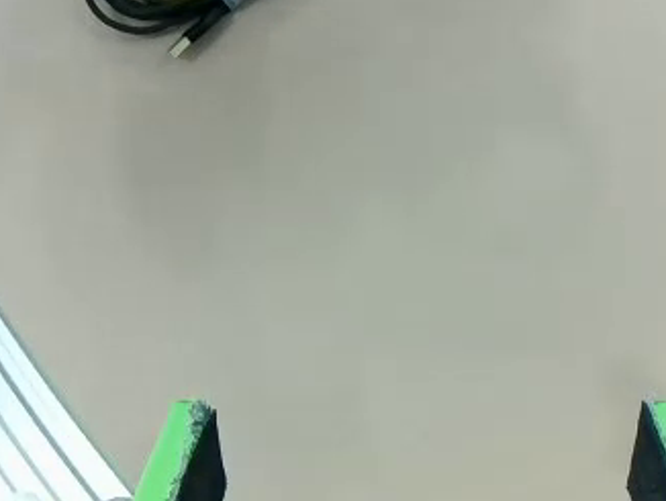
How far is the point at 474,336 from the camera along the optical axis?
13.73 inches

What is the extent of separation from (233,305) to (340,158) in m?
0.093

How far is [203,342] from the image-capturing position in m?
0.378

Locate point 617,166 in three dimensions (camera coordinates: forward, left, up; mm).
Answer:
(346, -141, 42)

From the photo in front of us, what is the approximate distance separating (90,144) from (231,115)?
0.089 metres

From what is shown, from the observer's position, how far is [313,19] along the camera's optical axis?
0.393 m

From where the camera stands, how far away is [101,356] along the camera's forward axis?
0.389 metres

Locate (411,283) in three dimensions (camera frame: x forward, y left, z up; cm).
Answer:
(35.9, -3.8, -1.6)

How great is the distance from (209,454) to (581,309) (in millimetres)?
254

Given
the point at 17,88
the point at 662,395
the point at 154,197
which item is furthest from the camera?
the point at 17,88

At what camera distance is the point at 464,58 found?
0.371m

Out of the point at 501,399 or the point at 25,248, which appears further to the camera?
the point at 25,248

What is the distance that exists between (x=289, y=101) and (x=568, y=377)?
202mm

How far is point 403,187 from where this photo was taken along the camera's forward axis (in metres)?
0.368

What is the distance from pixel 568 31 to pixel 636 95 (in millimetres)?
49

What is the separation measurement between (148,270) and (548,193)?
213 millimetres

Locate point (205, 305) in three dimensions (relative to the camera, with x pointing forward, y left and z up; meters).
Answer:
(0.381, 0.067, -0.029)

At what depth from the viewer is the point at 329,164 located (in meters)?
0.378

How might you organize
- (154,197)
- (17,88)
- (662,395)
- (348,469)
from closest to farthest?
(662,395) < (348,469) < (154,197) < (17,88)

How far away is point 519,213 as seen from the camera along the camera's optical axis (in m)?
0.353

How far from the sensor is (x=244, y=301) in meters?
0.376

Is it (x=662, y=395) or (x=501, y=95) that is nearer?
(x=662, y=395)

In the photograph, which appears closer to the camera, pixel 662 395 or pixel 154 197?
pixel 662 395
